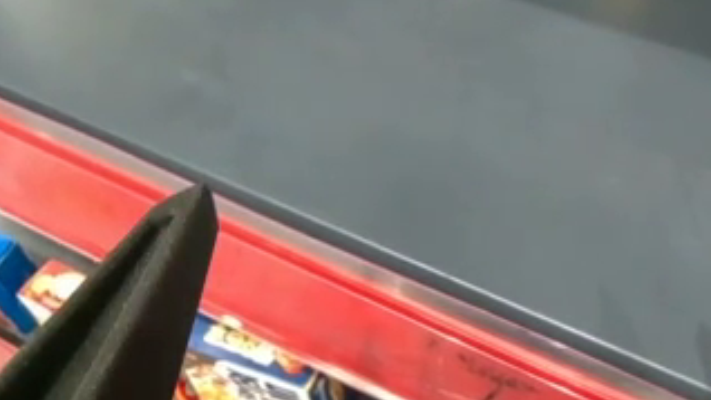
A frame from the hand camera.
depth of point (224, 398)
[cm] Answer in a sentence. Relative to the camera, point (224, 398) sits at a depth of 56.9 centimeters.
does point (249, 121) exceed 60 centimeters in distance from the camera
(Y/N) N
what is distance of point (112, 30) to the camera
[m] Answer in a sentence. Along the camera's viewing axis, point (112, 30) is 0.326 meters out.
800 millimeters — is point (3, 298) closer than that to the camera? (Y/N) Y
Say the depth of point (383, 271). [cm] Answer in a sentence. Point (383, 271) appears at a camera distance of 24.7 centimeters.
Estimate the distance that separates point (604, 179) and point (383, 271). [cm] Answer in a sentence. The actual distance between point (604, 179) and point (383, 271) is close to 9.0 centimeters.
